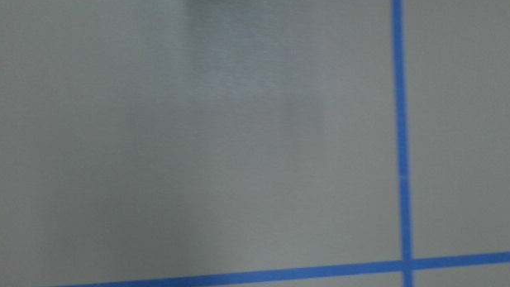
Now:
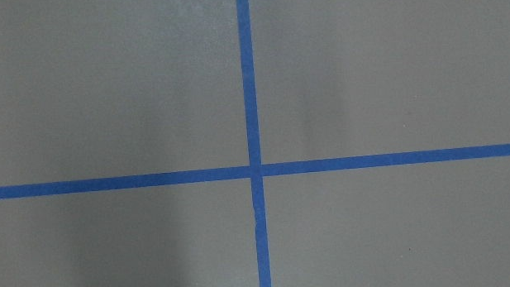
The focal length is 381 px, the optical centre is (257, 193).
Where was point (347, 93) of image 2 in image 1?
out of view
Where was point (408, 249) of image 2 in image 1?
out of view
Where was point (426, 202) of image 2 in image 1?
out of view
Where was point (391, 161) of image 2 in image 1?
out of view
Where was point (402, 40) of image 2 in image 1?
out of view
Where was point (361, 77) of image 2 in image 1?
out of view
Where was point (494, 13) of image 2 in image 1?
out of view
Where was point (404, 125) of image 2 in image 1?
out of view
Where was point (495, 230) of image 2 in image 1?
out of view
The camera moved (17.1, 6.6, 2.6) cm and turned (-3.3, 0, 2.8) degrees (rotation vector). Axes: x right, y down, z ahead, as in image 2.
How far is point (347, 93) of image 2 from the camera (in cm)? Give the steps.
Same point in image 1: out of view, so can't triangulate
Depth ≈ 32.0 cm
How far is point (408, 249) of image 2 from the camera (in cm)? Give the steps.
Same point in image 1: out of view, so can't triangulate
Depth ≈ 33.1 cm
